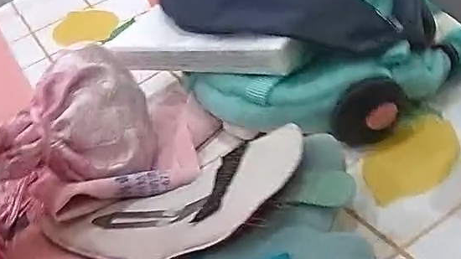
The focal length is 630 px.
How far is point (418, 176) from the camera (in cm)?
23.8
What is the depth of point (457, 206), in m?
0.221
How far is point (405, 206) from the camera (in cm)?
22.8
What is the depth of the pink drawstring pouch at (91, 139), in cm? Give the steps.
Real span ≈ 6.5 cm
Endpoints: (65, 50), (109, 199)
Span in pixels = √((109 − 65)² + (199 − 50)²) = 155 px
Distance from the camera = focal length × real span / span in pixels = 630 × 6.5 / 155 = 26.4 cm
